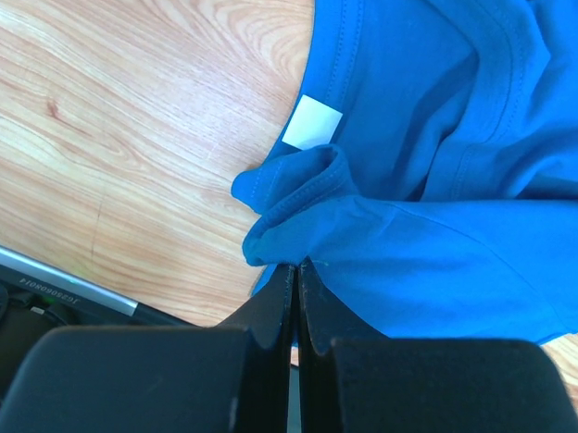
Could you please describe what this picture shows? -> A black gripper is at a crumpled blue cloth with a small white tag, lying on a light wood-grain surface, with a dark object that has a silver edge at the lower left.
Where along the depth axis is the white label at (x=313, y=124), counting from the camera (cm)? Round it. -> 18 cm
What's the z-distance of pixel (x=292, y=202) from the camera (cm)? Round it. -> 18 cm
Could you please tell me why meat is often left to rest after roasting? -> Resting helps the meat keep more of its juices when it is sliced.
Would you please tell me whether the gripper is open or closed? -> It looks closed.
